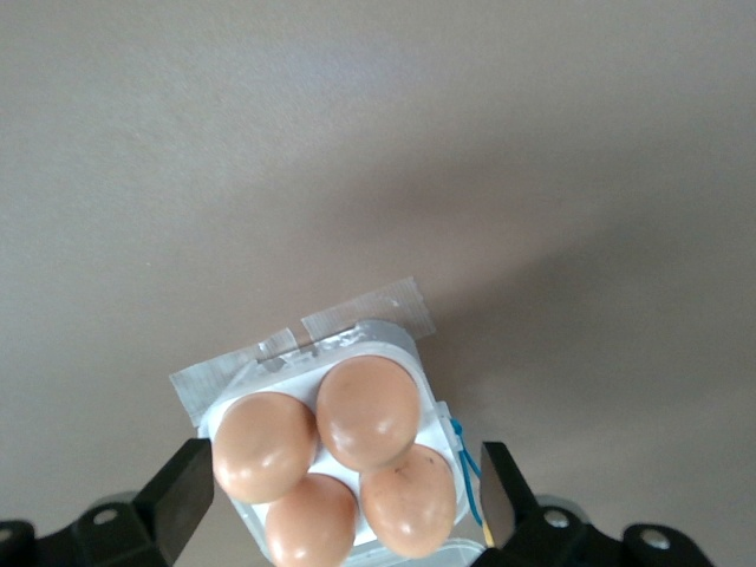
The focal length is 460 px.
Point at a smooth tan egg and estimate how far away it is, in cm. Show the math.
Pixel: (369, 398)
Edge pixels: (368, 356), (368, 469)
Size in pixels = 469 - 356 = 113 px
Real size ≈ 4.3 cm
Distance = focal length × real size / size in pixels = 460 × 4.3 / 113 = 17.5 cm
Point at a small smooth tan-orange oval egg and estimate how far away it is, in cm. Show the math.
Pixel: (266, 437)
Edge pixels: (265, 392), (265, 501)
Size in pixels = 501 - 392 = 109 px
Real size ≈ 4.2 cm
Distance = focal length × real size / size in pixels = 460 × 4.2 / 109 = 17.7 cm
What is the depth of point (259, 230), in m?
0.21
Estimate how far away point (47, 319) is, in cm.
22.1
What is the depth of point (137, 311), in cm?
21.9
